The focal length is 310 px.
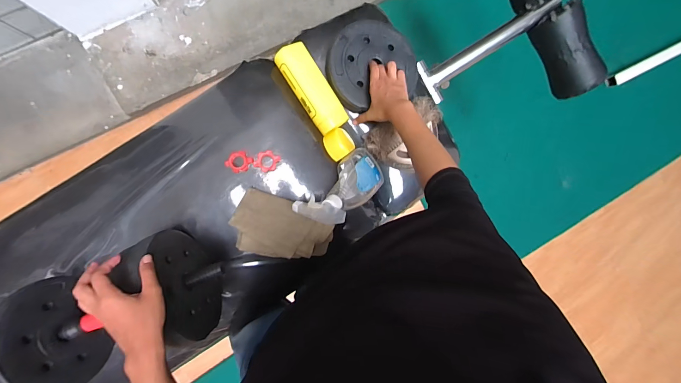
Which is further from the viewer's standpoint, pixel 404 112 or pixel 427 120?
pixel 427 120

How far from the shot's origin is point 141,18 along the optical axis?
1.094 m

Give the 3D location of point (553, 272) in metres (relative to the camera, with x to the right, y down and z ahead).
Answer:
(1.002, 0.384, 1.447)

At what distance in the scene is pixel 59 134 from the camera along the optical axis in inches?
44.01

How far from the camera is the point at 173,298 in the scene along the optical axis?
473mm

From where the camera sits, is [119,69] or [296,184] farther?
[119,69]

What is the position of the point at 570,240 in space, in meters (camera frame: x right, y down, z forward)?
(1.120, 0.239, 1.495)

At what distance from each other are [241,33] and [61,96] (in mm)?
679

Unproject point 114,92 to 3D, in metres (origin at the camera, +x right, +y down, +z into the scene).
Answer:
(-0.800, -0.353, 1.089)

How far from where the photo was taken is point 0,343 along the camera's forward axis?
42.7cm

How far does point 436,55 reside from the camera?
1.281 m

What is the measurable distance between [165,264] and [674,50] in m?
2.487

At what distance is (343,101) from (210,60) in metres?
0.774

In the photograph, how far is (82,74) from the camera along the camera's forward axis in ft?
3.618

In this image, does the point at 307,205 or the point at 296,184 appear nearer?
the point at 307,205

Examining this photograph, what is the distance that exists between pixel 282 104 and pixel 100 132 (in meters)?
0.907

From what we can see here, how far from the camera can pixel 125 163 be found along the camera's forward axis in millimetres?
621

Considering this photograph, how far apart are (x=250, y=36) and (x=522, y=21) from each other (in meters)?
0.901

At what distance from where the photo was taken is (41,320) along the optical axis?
19.01 inches

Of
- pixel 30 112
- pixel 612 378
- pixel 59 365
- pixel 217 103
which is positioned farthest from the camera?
pixel 612 378

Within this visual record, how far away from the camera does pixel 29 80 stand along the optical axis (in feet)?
3.480

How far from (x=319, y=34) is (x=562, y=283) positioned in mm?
1566

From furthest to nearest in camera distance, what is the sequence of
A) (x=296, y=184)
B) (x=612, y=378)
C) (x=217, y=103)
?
(x=612, y=378) > (x=296, y=184) > (x=217, y=103)
